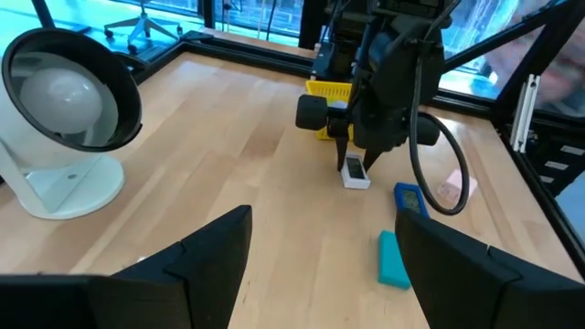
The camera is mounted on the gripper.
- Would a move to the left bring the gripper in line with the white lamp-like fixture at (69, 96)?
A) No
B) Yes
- B
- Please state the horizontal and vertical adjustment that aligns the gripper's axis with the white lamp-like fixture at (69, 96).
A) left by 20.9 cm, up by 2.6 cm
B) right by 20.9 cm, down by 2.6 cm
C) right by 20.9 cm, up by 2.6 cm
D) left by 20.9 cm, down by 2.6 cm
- A
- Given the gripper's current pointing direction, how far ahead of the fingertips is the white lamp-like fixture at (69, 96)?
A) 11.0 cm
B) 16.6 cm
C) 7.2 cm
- B
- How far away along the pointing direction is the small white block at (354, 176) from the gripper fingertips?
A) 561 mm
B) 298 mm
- B
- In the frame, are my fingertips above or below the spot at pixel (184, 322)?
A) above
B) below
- A
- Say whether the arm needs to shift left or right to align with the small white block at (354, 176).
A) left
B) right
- B
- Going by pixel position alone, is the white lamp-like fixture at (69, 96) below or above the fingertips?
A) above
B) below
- A
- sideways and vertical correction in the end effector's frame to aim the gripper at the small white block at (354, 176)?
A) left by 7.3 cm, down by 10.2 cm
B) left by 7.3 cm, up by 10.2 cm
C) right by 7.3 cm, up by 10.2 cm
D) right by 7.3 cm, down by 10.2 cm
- D
